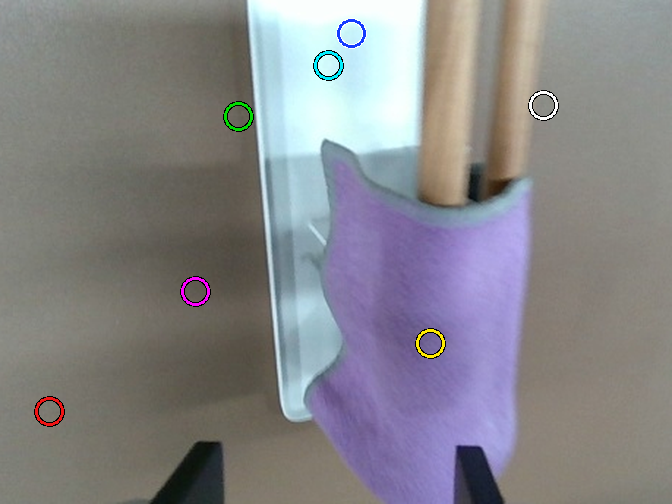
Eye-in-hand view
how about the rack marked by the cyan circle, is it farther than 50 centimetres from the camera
no

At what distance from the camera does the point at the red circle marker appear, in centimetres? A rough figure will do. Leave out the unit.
31

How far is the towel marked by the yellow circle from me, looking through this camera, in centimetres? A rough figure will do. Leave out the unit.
20

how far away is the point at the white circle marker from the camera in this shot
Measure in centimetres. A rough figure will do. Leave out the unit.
32

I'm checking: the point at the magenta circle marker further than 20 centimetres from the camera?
yes

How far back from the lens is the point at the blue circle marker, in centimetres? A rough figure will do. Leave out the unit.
28

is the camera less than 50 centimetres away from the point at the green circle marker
yes

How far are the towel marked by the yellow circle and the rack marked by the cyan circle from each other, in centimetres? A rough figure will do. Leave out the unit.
15

